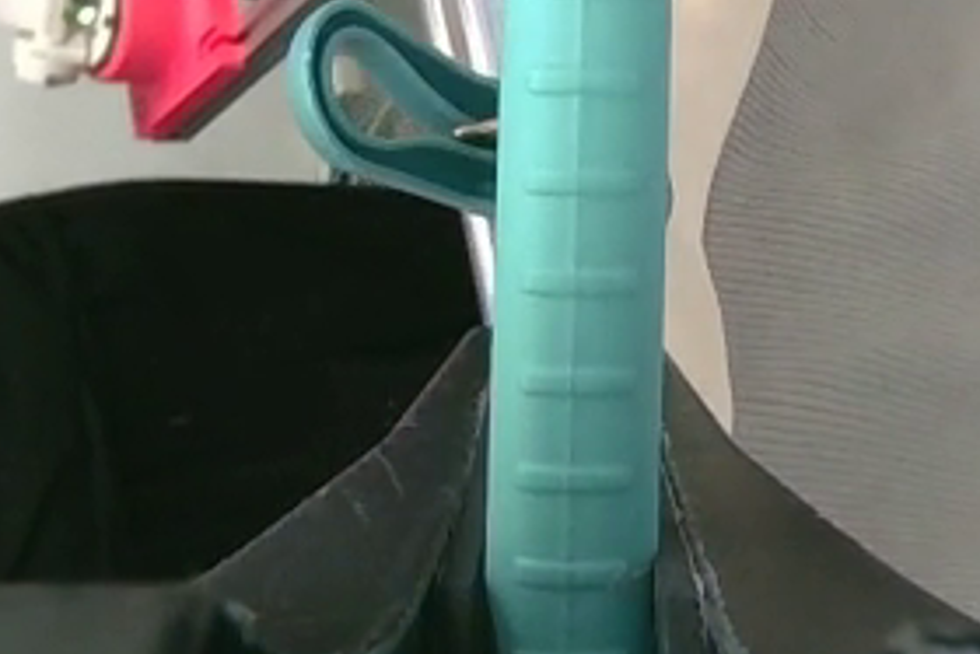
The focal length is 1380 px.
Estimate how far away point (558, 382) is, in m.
0.086
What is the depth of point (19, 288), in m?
1.010
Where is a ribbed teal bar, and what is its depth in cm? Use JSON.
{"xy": [572, 522], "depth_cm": 8.7}
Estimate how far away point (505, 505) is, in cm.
8.7
